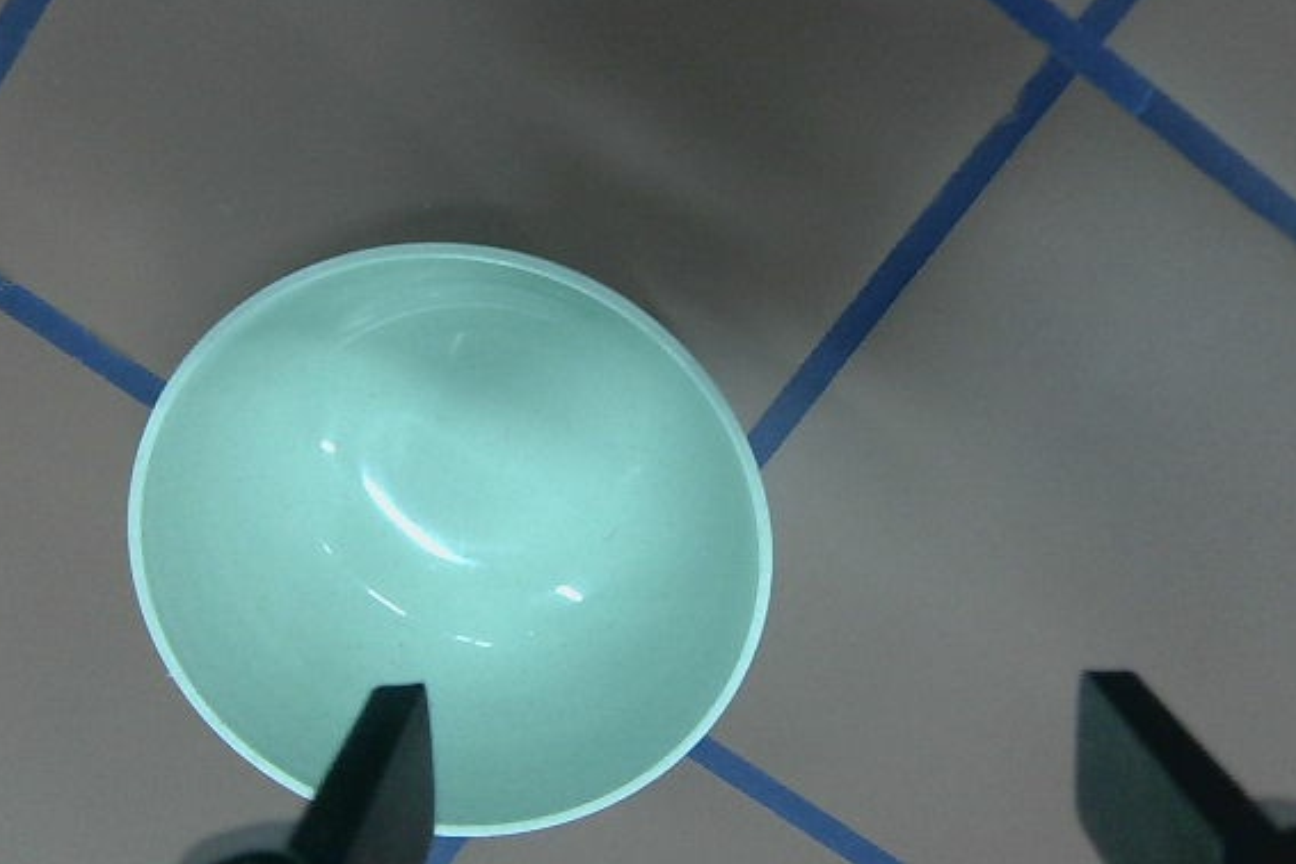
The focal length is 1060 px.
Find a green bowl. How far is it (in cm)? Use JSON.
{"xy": [437, 465], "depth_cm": 29.6}
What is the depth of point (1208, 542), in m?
0.312
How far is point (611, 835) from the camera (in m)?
0.332
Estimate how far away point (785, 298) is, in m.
0.299
